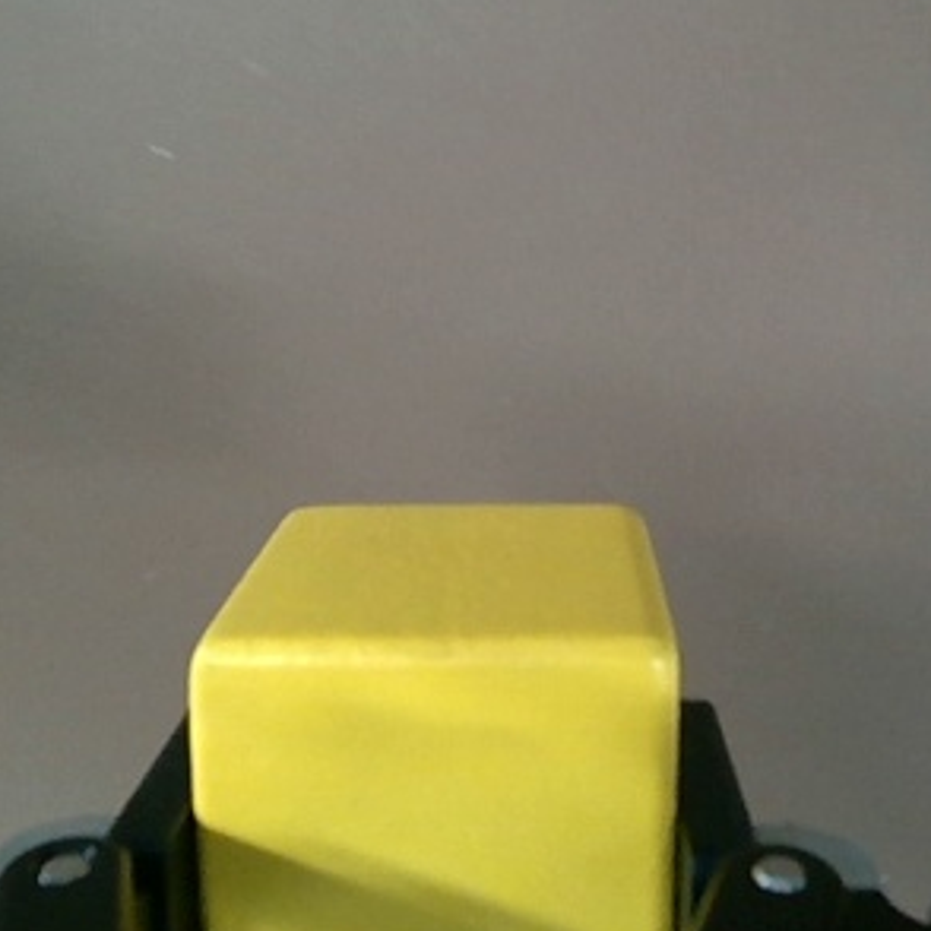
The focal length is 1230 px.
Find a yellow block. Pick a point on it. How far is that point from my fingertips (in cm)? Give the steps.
Where the fingertips would meet: pixel (462, 767), depth ≈ 16.4 cm
Yellow block: pixel (432, 688), depth ≈ 12.7 cm
Ahead = object depth - fingertip depth = 12.7 - 16.4 = -3.7 cm
Right of the fingertips ≈ -0.1 cm
Down from the fingertips ≈ -2.2 cm
Straight-line distance = √(ahead² + right² + down²) = √((-3.7)² + (-0.1)² + (-2.2)²) = 4.3 cm
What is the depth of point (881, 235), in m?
0.322
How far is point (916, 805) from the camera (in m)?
0.350
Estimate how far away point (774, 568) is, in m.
0.339
